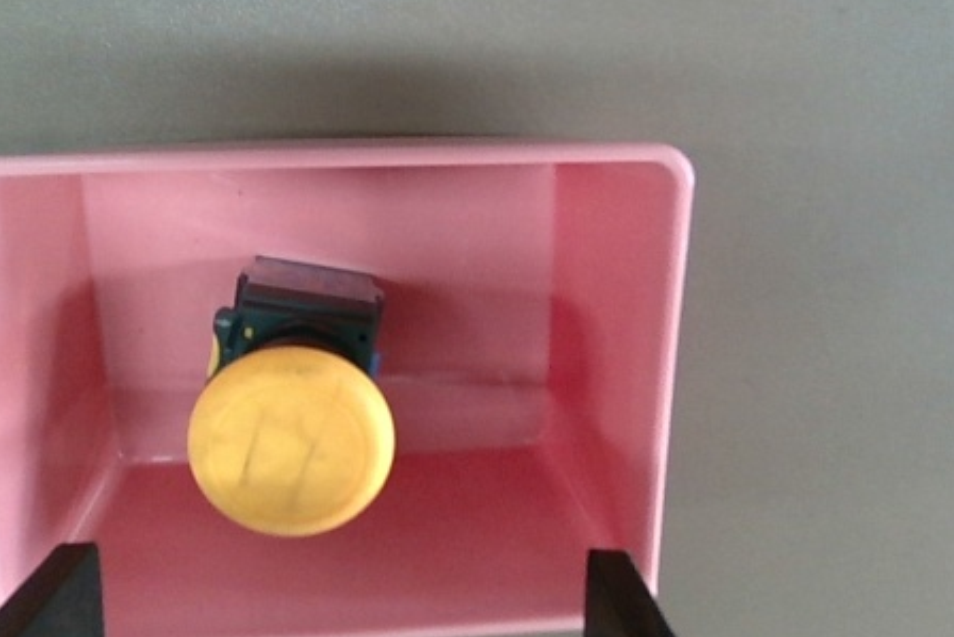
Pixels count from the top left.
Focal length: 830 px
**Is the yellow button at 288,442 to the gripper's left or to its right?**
Going by the photo, left.

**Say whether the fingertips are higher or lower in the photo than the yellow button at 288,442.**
In the photo, the fingertips appear lower than the yellow button at 288,442.

